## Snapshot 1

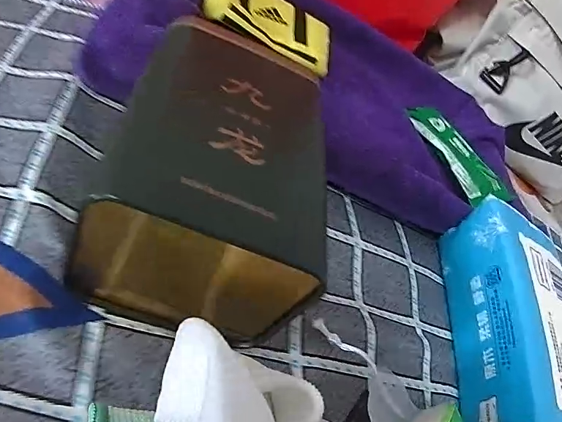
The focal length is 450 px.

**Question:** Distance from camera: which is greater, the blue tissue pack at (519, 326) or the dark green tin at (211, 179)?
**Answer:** The blue tissue pack.

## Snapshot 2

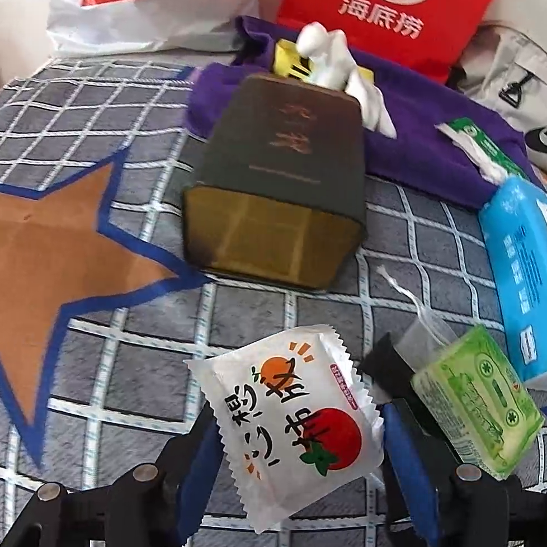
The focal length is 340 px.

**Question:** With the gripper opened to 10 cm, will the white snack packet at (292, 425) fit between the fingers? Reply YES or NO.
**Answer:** YES.

